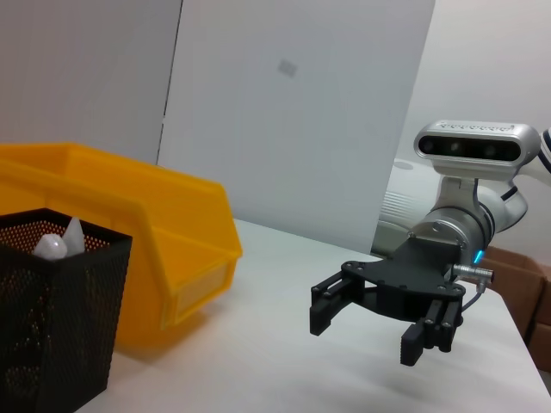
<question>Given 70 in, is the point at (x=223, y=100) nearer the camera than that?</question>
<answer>yep</answer>
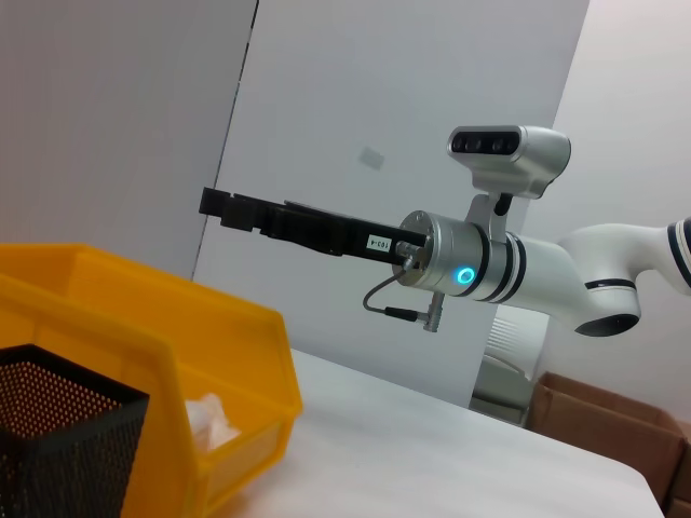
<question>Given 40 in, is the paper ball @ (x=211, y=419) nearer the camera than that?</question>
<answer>yep</answer>
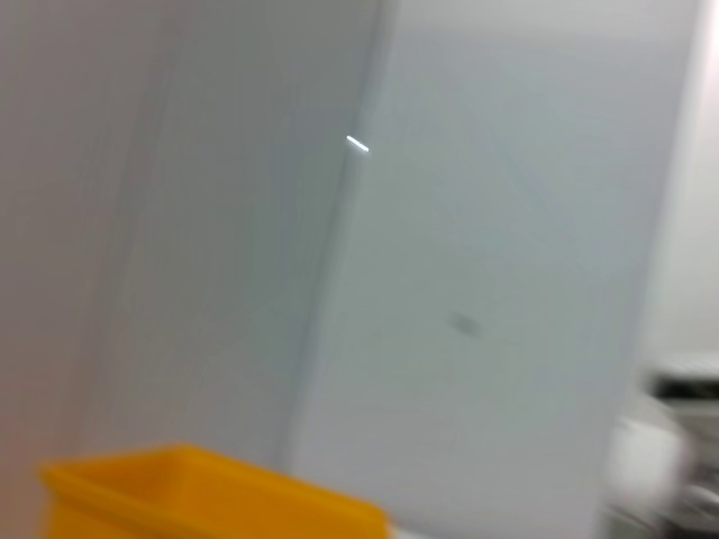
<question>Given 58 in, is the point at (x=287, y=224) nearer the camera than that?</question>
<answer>yep</answer>
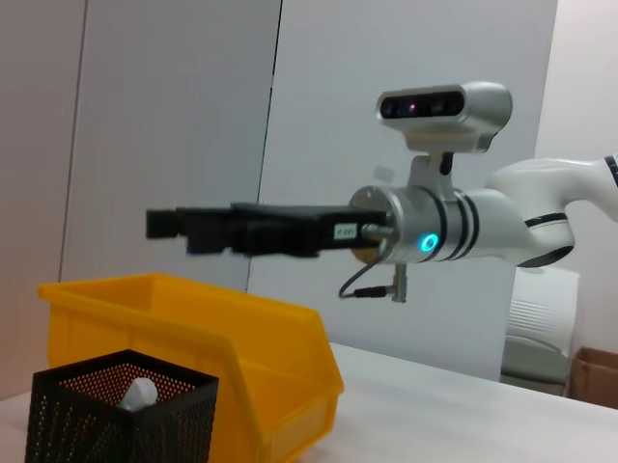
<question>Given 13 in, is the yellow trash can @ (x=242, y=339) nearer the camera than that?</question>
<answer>nope</answer>
